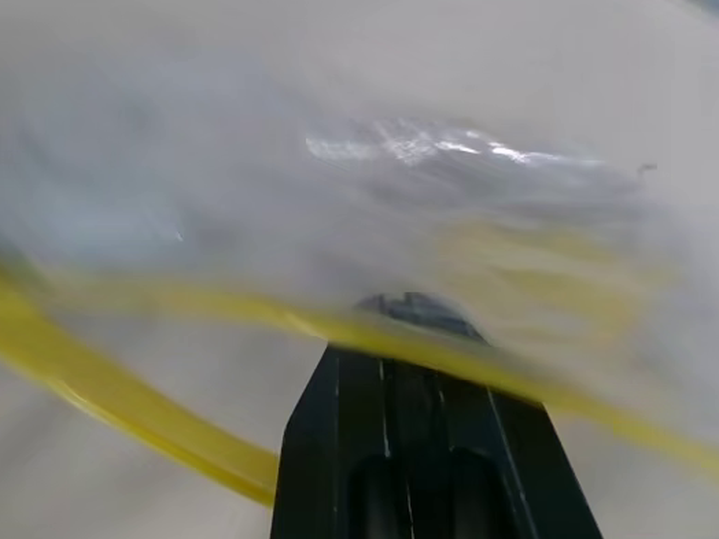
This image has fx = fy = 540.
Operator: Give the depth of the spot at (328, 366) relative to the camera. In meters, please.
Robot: roughly 0.075 m
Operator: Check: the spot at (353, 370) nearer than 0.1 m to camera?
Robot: yes
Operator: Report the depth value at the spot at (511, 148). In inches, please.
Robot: roughly 7.4 in
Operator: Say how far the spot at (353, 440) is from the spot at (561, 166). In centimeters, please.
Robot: roughly 15.8 cm
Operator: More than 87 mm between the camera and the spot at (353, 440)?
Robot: no
